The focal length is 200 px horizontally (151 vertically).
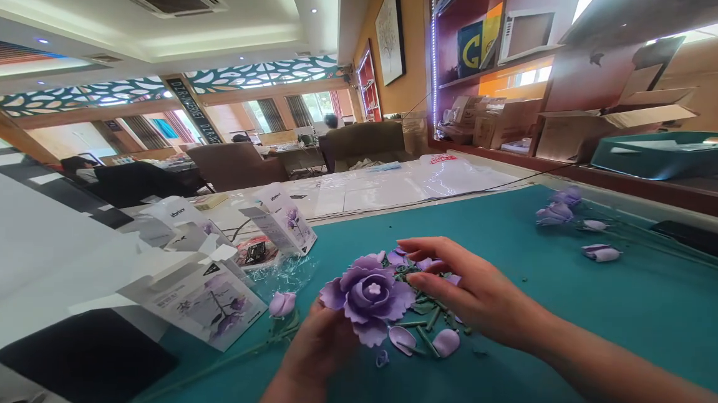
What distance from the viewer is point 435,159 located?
107.8 centimetres

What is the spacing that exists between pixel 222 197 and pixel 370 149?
1272 millimetres

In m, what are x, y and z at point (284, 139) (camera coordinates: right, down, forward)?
(-2.832, -3.190, 7.519)

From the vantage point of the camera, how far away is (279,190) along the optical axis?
1.546 ft

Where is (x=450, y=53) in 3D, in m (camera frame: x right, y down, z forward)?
(0.558, -1.212, 1.100)

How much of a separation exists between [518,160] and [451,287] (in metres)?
0.93

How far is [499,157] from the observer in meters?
0.89

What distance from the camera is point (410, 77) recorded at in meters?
1.80

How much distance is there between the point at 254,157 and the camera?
3.06 metres

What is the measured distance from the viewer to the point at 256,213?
0.43m

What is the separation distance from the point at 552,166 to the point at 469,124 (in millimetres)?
603

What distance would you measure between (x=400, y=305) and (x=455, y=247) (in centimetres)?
9.7

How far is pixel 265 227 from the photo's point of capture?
18.10 inches

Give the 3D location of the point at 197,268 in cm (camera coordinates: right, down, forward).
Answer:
(-22.0, 12.1, 29.0)

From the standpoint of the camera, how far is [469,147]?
1061 mm

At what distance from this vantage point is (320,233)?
2.002 feet
